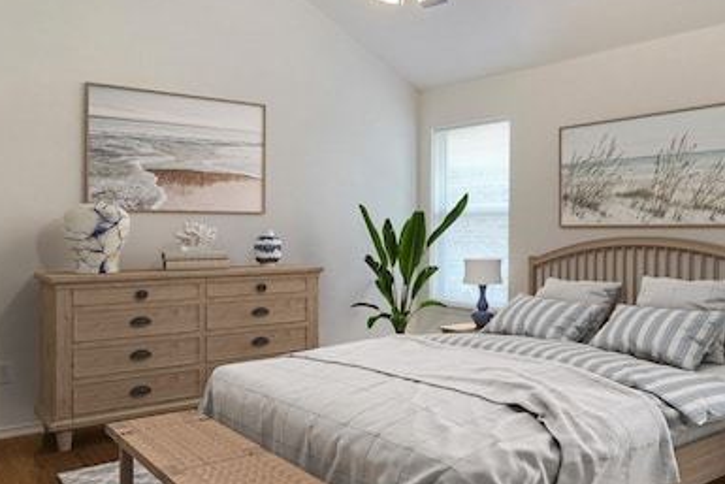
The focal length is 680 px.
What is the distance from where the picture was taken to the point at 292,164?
16.7ft

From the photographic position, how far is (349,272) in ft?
17.8

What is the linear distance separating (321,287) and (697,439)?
3.06 m

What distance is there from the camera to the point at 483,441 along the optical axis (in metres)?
2.12

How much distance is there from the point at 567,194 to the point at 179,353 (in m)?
2.71

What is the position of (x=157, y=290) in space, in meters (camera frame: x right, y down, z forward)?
(-1.19, 0.28, 3.97)

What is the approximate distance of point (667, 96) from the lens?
406cm

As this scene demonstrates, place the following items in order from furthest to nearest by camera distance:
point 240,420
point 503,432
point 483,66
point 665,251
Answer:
1. point 483,66
2. point 665,251
3. point 240,420
4. point 503,432

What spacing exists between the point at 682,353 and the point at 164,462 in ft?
7.74

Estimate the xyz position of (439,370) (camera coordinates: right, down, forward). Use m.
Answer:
(0.34, 0.56, 2.98)

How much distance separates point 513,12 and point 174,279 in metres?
2.71

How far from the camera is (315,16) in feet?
17.1

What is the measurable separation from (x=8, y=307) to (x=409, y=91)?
3463 mm

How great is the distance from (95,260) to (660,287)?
3.14 m

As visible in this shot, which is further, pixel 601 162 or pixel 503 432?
pixel 601 162

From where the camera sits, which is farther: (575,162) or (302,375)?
(575,162)

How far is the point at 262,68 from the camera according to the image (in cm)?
494

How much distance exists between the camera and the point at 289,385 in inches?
113

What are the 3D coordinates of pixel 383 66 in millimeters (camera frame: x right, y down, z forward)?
(172, -1445, 5589)

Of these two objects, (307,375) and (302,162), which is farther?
(302,162)

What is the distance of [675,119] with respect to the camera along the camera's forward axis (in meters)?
4.00

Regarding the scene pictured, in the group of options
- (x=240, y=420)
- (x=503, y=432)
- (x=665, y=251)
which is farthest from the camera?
(x=665, y=251)

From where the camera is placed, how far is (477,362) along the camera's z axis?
3158mm
